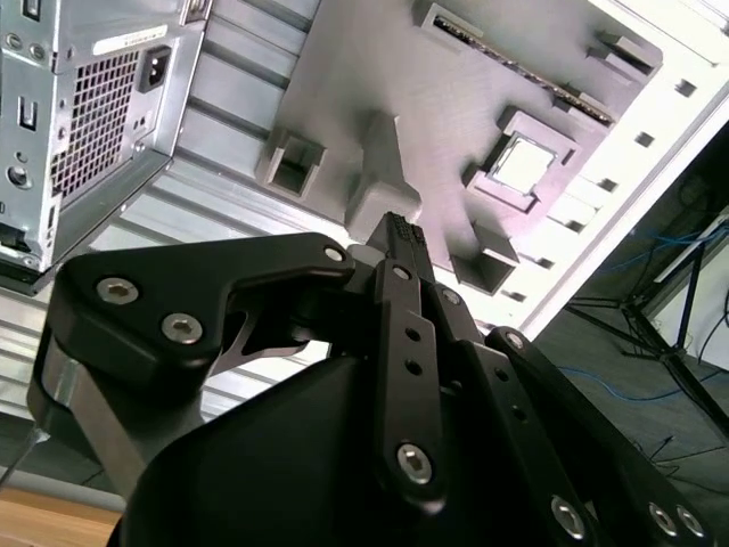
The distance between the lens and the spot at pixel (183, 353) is 0.070 meters.
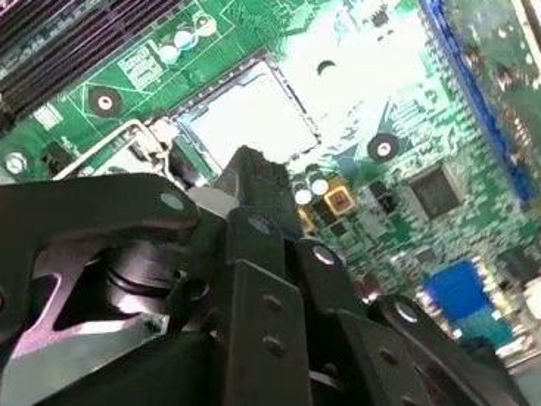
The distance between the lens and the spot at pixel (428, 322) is 0.124 meters.
